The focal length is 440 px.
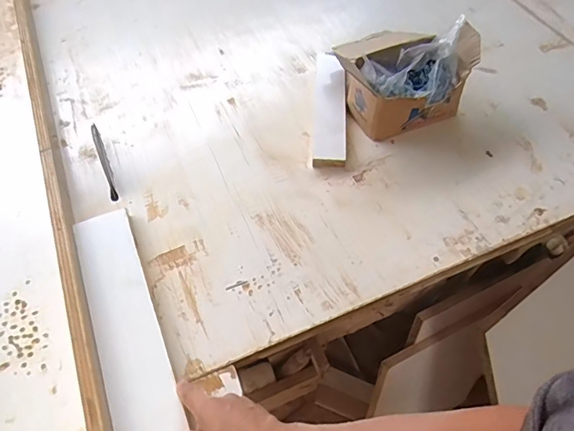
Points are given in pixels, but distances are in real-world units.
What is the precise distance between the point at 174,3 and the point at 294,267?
0.687 metres

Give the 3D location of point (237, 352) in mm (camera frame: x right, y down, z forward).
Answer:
(-58, 160, 521)

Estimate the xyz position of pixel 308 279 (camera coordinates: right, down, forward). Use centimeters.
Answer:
(2.8, 8.2, 57.2)

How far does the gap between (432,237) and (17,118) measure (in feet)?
2.224

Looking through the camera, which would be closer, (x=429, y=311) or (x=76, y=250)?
(x=76, y=250)

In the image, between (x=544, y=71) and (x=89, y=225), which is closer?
(x=89, y=225)

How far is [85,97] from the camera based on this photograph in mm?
773

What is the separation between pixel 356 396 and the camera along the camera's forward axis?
1.166 meters

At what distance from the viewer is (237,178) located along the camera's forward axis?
0.672 m

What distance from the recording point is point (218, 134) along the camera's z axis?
2.371ft

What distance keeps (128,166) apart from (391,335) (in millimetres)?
871

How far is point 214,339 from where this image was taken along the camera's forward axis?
1.743 feet

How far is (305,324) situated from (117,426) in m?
0.228

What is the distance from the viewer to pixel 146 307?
1.761 feet

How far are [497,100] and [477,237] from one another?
284 mm

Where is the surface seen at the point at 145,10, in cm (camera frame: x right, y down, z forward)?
(-29.8, -43.1, 93.6)

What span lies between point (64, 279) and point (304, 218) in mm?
314

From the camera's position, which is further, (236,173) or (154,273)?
(236,173)

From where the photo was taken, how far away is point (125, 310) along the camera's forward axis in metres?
0.536

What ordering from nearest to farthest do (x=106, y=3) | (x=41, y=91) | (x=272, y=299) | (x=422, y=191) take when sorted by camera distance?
1. (x=272, y=299)
2. (x=422, y=191)
3. (x=41, y=91)
4. (x=106, y=3)

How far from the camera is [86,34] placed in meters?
0.883

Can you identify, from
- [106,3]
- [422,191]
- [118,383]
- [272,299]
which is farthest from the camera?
[106,3]

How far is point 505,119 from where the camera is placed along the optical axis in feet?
2.380
